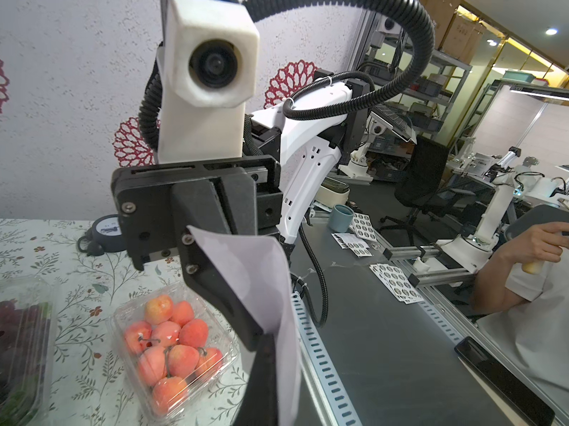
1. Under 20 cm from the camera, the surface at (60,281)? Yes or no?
no
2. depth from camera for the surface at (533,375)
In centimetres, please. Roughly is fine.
around 62 cm
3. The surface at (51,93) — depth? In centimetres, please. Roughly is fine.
around 49 cm
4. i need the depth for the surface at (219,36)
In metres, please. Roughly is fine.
around 0.08 m
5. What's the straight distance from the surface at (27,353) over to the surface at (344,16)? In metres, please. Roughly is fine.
around 0.84 m
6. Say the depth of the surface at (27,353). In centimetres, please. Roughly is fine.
around 28 cm
